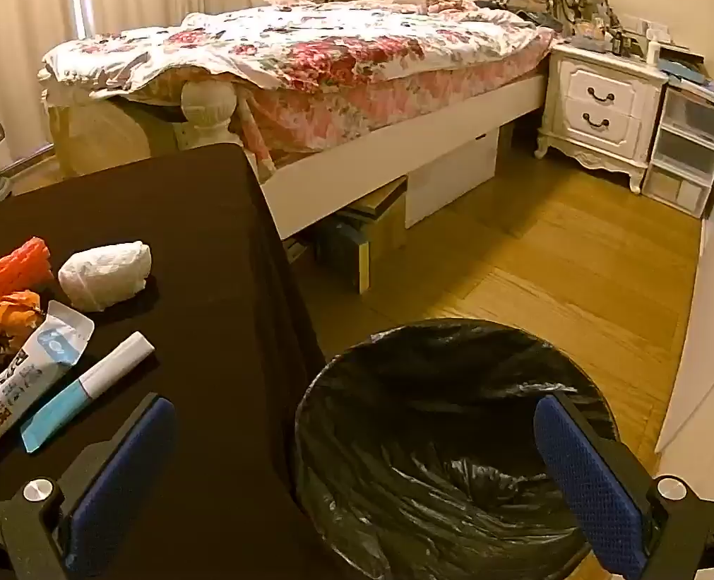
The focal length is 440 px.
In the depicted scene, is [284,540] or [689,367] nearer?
[284,540]

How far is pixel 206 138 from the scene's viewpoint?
659 mm

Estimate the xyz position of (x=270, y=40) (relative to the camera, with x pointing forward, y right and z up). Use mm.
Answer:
(791, -182, 519)

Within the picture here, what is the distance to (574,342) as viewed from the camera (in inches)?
38.67

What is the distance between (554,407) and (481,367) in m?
0.31

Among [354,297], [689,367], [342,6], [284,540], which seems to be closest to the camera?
[284,540]

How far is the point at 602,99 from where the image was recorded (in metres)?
1.48

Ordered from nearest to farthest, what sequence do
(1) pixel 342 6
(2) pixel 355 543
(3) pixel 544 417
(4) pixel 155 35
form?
1. (3) pixel 544 417
2. (2) pixel 355 543
3. (4) pixel 155 35
4. (1) pixel 342 6

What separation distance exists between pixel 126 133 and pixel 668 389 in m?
1.46

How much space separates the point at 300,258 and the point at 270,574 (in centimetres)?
105.4

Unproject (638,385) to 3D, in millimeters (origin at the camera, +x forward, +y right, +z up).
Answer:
(855, 663, -230)

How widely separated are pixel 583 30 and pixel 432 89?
119.6 centimetres

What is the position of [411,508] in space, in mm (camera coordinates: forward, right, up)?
(316, 43, -175)

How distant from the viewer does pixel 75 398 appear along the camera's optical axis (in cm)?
18.5

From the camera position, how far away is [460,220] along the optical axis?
55.51 inches

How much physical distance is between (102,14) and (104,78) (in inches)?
77.42

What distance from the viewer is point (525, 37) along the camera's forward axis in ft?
4.43

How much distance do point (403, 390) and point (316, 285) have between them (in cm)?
77.8

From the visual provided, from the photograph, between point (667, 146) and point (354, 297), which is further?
point (667, 146)

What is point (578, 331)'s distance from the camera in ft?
3.30

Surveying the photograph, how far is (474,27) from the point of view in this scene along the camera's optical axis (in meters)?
1.27

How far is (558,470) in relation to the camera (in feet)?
0.32

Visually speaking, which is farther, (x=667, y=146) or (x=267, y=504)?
(x=667, y=146)
